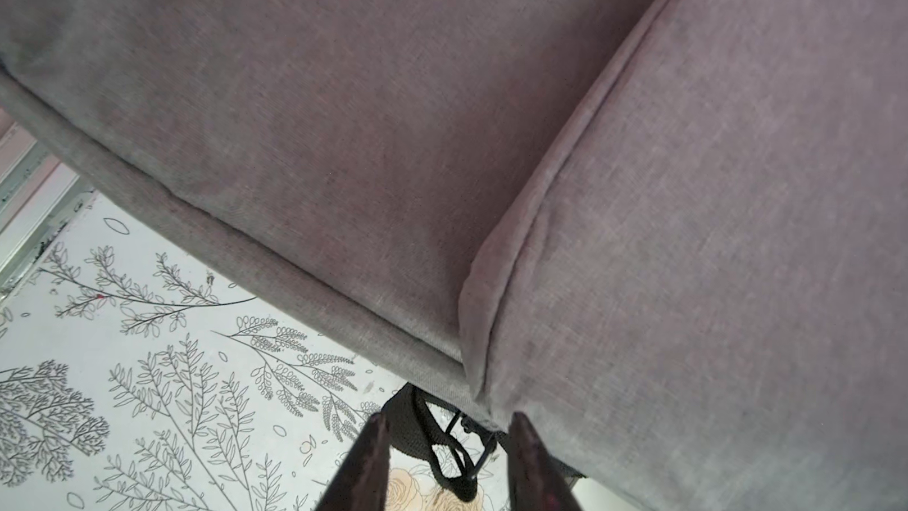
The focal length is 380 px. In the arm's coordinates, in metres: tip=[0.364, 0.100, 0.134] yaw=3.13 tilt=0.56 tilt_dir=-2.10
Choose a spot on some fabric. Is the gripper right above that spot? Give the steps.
Fabric: pixel (732, 297)
Where the gripper would land: (422, 368)
Offset right in the image ~ 0.100 m
Offset up in the image ~ 0.023 m
Image right, in the arm's axes = (cos(yaw), sin(yaw)) = (cos(3.13), sin(3.13)) = (-1.000, 0.012)
Image up, in the arm's axes = (-sin(yaw), cos(yaw)) = (-0.012, -1.000)
Move = offset right * image right + offset up * image up = 0.100 * (-1.000, 0.012) + 0.023 * (-0.012, -1.000) = (-0.100, -0.022) m
Target = tip + move = (0.364, 0.100) + (-0.100, -0.022) = (0.264, 0.078) m
Length of the move = sqrt((-0.100)**2 + (-0.022)**2) = 0.102 m
Lined up (within 0.02 m)? 0.102 >= 0.02, so no
